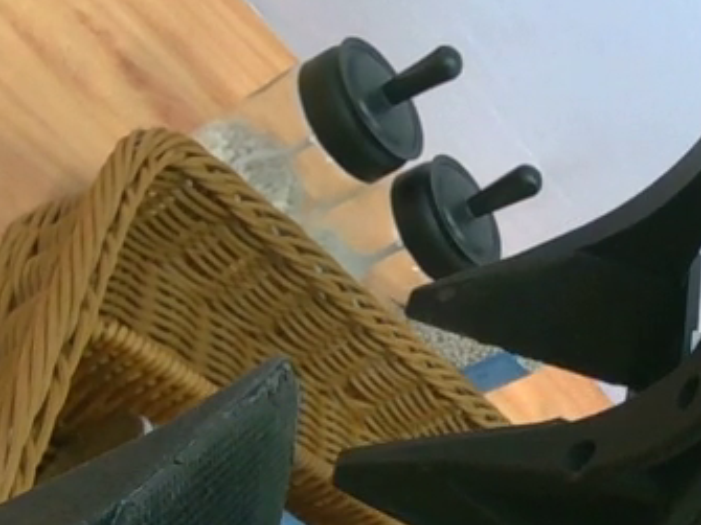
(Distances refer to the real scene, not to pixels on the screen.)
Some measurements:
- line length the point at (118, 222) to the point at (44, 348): 6.0 cm
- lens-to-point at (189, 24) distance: 52.4 cm
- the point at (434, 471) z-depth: 22.7 cm
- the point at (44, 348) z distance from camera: 27.4 cm
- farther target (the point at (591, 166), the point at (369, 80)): the point at (591, 166)
